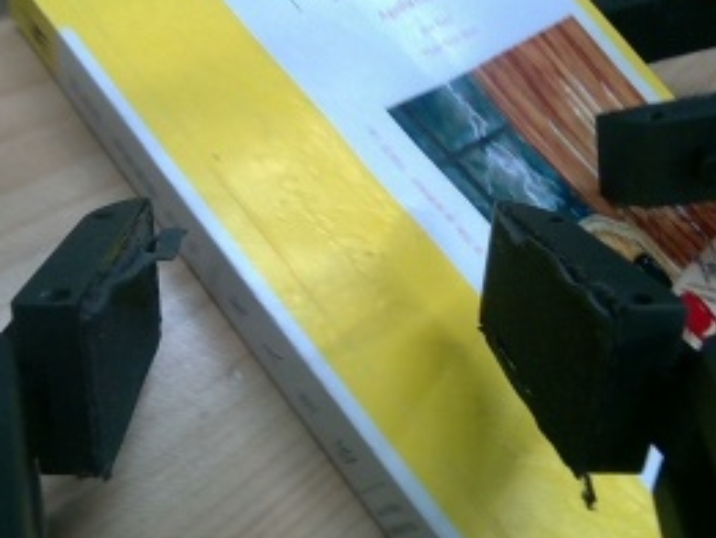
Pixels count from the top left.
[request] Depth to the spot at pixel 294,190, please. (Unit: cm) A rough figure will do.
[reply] Around 12 cm.
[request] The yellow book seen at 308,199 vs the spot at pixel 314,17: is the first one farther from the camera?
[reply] no
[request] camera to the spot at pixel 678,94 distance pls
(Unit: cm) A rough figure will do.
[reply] About 22 cm.
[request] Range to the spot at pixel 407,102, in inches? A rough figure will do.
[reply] I'd estimate 6 in.
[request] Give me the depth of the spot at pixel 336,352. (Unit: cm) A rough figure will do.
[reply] About 10 cm from the camera.
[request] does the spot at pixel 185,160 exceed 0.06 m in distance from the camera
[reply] yes
